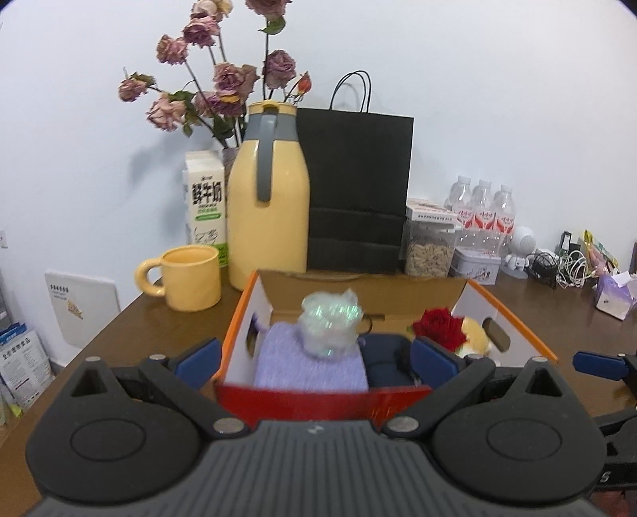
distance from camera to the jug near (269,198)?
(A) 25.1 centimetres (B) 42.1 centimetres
B
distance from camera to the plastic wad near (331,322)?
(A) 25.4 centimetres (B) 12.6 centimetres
A
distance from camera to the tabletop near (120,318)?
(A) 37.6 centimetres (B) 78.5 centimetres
A
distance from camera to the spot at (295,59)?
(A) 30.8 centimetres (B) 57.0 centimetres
B
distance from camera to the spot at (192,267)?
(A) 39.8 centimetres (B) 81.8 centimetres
A
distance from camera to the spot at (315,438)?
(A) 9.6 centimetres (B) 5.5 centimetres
B
